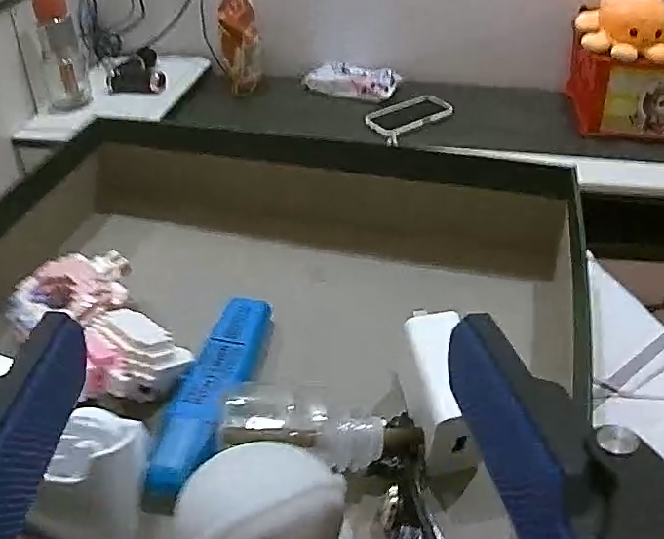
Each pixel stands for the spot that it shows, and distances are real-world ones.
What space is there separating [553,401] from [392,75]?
1.193 metres

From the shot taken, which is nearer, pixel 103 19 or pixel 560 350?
pixel 560 350

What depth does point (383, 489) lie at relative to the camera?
0.214 metres

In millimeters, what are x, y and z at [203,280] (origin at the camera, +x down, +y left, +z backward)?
(6, 66, -309)

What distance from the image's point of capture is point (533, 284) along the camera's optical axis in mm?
297

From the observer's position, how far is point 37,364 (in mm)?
91

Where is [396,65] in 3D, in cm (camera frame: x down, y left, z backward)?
(-42.8, -14.3, -122.7)

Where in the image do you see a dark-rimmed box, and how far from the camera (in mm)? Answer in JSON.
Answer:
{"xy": [332, 150], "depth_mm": 310}

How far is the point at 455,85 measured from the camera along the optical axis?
3.961 feet

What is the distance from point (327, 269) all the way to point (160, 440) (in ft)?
0.442

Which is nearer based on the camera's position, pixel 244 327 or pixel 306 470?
pixel 306 470

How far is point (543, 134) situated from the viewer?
104.6 centimetres

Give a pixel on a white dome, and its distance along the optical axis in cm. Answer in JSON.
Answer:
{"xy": [261, 515], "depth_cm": 14.5}

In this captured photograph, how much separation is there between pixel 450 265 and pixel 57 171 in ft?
0.733

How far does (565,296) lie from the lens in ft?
0.827

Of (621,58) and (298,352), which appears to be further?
(621,58)

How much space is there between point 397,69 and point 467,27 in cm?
18.0

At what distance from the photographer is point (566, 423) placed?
0.085 metres

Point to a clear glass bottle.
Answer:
[291, 417]

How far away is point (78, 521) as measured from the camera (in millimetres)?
170
